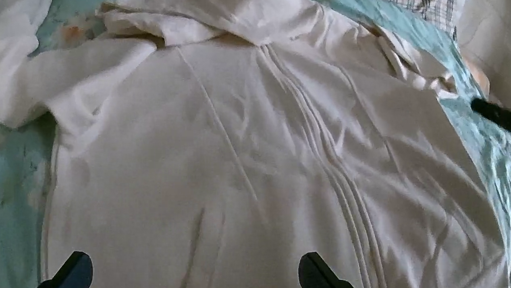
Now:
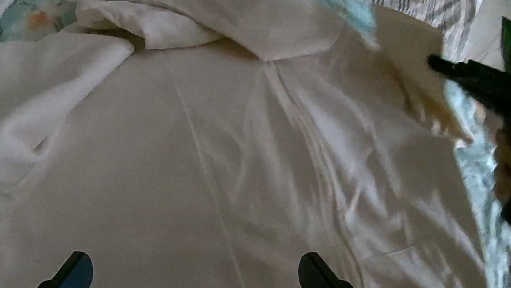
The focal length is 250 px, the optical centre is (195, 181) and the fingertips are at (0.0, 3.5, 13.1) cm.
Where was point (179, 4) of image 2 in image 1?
[187, 11]
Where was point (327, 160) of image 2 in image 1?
[313, 109]
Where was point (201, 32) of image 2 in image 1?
[207, 30]
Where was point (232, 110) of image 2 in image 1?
[235, 80]
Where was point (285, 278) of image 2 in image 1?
[286, 187]
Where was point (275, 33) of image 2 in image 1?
[264, 25]
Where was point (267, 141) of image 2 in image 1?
[263, 98]
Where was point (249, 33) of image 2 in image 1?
[244, 27]
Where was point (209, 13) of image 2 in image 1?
[211, 15]
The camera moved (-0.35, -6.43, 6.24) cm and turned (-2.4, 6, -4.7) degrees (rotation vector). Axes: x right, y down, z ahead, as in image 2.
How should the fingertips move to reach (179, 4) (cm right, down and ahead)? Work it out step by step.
In image 1: (187, 11)
Lens distortion: too large to triangulate
Depth by eye ≈ 23.9 cm
Right of the camera ≈ -1.8 cm
Down from the camera ≈ -20.6 cm
Offset = (right, down, depth) − fingertips = (-1.8, -20.6, 23.9) − (0.0, 3.5, 13.1) = (-1.8, -24.1, 10.8) cm
Between the fingers? no
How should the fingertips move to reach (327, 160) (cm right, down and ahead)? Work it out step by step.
In image 1: (313, 109)
Lens distortion: too large to triangulate
Depth by eye ≈ 19.7 cm
Right of the camera ≈ 11.5 cm
Down from the camera ≈ -1.8 cm
Offset = (right, down, depth) − fingertips = (11.5, -1.8, 19.7) − (0.0, 3.5, 13.1) = (11.5, -5.3, 6.6) cm
Between the fingers? no
